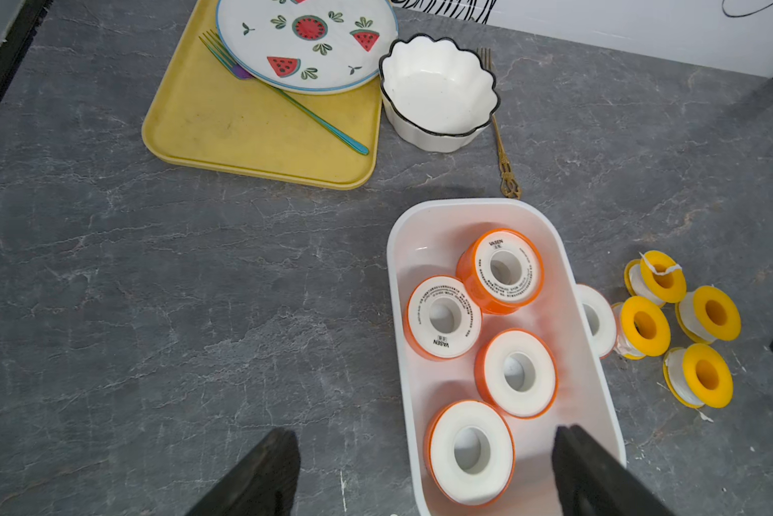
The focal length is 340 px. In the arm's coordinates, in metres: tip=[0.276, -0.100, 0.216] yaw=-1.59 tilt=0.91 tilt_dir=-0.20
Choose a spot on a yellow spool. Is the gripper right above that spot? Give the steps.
Yellow spool: pixel (704, 387)
Going straight down, the gripper lands at: (368, 420)
Gap right in the image ≈ 0.343 m
Gap up in the image ≈ 0.028 m
Image right, in the arm's axes = (cos(yaw), sin(yaw)) = (cos(-1.59), sin(-1.59)) = (-0.019, -1.000)
Image up, in the arm's axes = (-sin(yaw), cos(yaw)) = (1.000, -0.019)
Move = gap right × image right + gap up × image up = 0.343 × (-0.019, -1.000) + 0.028 × (1.000, -0.019) = (0.021, -0.344) m
Goal = tip + move = (0.276, -0.100) + (0.021, -0.344) = (0.297, -0.444) m
Length of the move = √(0.021² + (-0.344)²) = 0.345 m
Lined up (within 0.02 m)? 0.345 ≥ 0.02, so no
